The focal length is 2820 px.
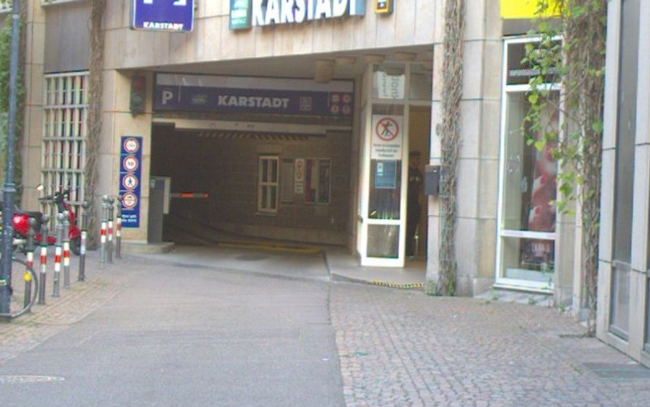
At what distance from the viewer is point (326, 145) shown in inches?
2178

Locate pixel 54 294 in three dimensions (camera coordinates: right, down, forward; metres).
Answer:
(-3.04, 1.01, 31.62)

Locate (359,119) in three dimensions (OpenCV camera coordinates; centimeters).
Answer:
(63, -150, 5060)

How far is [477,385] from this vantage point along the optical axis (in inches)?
783

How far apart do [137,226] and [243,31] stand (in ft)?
11.6

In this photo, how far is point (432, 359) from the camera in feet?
74.0

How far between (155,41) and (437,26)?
12.5 m

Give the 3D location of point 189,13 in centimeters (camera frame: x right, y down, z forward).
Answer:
(-219, -305, 4563)

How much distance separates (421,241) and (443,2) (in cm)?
590

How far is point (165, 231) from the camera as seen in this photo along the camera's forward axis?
5025cm

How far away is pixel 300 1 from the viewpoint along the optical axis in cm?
4218

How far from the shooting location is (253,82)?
50.3 metres

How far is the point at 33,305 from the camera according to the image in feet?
97.7

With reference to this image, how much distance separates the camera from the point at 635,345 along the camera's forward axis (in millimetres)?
24555

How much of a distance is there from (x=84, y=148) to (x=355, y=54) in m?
13.0

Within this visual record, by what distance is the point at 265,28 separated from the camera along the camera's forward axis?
43973 millimetres

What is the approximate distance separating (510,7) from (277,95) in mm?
14995
